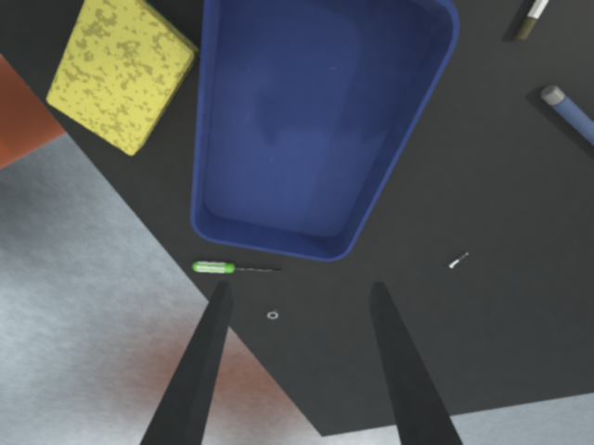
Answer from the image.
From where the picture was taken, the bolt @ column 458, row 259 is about 32.0 cm away.
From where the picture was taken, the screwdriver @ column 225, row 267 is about 30.5 cm away.
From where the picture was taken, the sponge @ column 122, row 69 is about 17.6 cm away.
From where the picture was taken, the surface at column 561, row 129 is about 23.7 cm away.
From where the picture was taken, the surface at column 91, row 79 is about 17.8 cm away.
